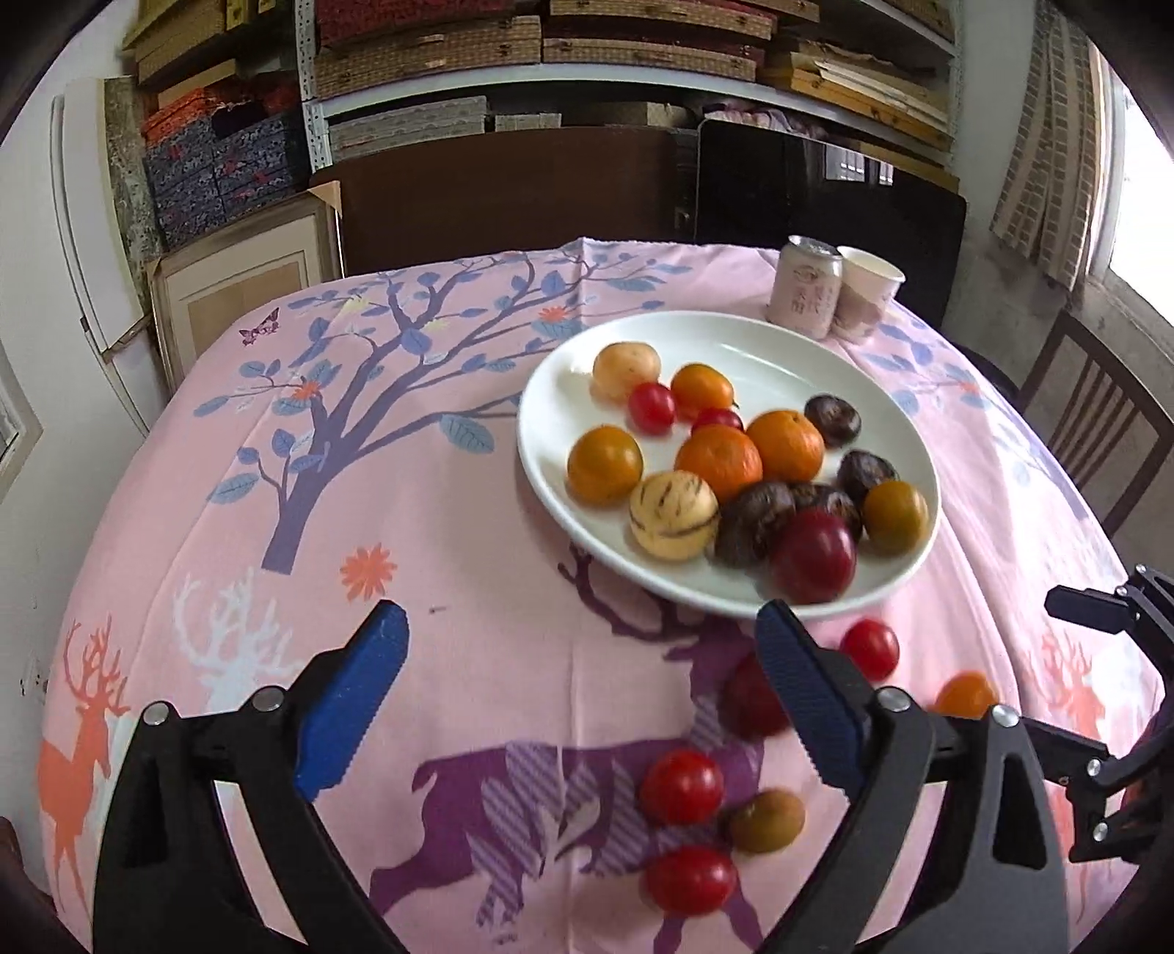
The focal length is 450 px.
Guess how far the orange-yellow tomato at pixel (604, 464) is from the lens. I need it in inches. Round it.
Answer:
9
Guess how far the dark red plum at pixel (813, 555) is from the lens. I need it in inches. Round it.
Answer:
6
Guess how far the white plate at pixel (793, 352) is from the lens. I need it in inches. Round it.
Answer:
12
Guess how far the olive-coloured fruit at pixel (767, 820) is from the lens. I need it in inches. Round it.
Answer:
5
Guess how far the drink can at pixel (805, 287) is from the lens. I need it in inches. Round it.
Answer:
13
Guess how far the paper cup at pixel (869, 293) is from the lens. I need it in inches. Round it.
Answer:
13
